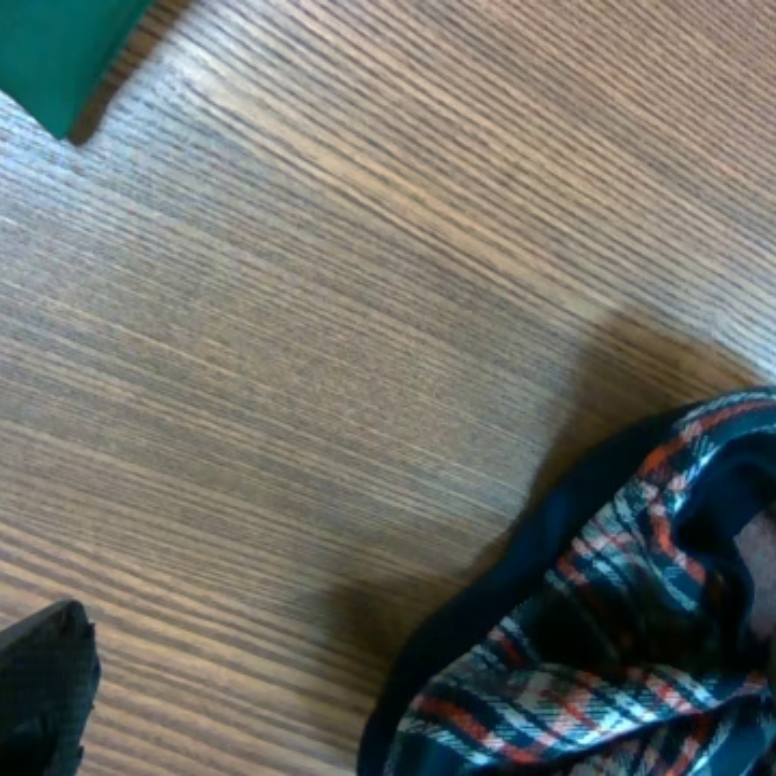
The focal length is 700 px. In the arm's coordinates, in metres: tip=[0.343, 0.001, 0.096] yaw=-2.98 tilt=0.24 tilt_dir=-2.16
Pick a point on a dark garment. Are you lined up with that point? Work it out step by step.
Dark garment: at (598, 580)
Going straight down, the gripper lands at: (372, 404)
Error right in the image: about 0.060 m
Error up in the image: about -0.046 m
Image right, in the arm's axes = (cos(yaw), sin(yaw)) = (cos(-2.98), sin(-2.98)) = (-0.987, -0.161)
Image up, in the arm's axes = (-sin(yaw), cos(yaw)) = (0.161, -0.987)
Move = error right * image right + error up * image up = 0.060 * (-0.987, -0.161) + (-0.046) * (0.161, -0.987) = (-0.067, 0.036) m
New position = tip + move = (0.343, 0.001) + (-0.067, 0.036) = (0.276, 0.037) m
Length of the move = sqrt((-0.067)^2 + 0.036^2) = 0.076 m
Lined up (within 0.02 m)? 0.076 >= 0.02, so no
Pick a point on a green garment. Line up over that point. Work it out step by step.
Green garment: at (42, 44)
Going straight down, the gripper lands at: (372, 404)
Error right in the image: about -0.070 m
Error up in the image: about 0.087 m
Image right, in the arm's axes = (cos(yaw), sin(yaw)) = (cos(-2.98), sin(-2.98)) = (-0.987, -0.161)
Image up, in the arm's axes = (-sin(yaw), cos(yaw)) = (0.161, -0.987)
Move = error right * image right + error up * image up = -0.070 * (-0.987, -0.161) + 0.087 * (0.161, -0.987) = (0.083, -0.075) m
New position = tip + move = (0.343, 0.001) + (0.083, -0.075) = (0.426, -0.074) m
Length of the move = sqrt(0.083^2 + (-0.075)^2) = 0.112 m
Lined up before the move (within 0.02 m)? 0.112 >= 0.02, so no
